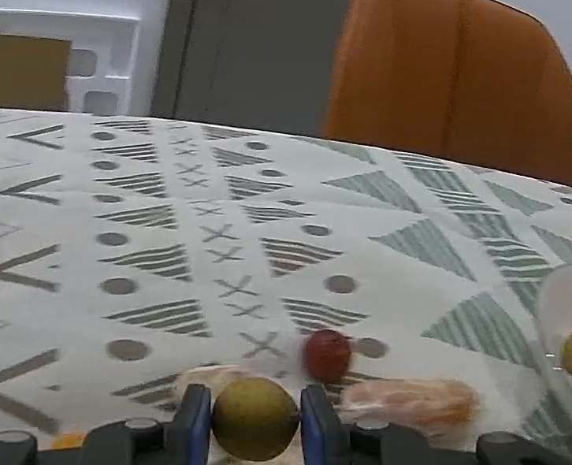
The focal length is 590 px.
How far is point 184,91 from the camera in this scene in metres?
1.672

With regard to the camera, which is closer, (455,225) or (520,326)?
(520,326)

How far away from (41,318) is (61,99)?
144.7cm

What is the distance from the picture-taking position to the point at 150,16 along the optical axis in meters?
1.536

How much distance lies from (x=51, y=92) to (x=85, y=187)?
1.326 metres

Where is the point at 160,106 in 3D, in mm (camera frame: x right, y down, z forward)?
(-367, -375, 1677)

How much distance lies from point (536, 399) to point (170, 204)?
0.249 meters

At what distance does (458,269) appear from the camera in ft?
1.265

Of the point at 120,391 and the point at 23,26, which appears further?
the point at 23,26

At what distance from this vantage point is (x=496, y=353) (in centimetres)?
31.6

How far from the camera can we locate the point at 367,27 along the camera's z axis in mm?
698

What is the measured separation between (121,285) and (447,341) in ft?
0.587

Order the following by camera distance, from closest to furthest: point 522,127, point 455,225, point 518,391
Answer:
point 518,391, point 455,225, point 522,127

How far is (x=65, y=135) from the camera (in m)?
0.421

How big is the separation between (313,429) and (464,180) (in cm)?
45.7

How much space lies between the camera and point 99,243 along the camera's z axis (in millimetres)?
314

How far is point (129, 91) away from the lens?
1.599 meters

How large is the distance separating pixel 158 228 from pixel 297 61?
1.454 meters

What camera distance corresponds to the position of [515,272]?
1.318ft

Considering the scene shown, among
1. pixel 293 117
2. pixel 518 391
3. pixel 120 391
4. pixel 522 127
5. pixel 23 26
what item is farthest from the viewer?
pixel 293 117

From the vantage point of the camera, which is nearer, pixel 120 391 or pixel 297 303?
pixel 120 391

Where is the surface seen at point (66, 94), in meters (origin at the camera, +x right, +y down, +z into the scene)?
(-0.613, -0.395, 1.541)

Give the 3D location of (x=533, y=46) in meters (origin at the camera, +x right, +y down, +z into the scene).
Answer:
(0.391, -0.294, 0.833)
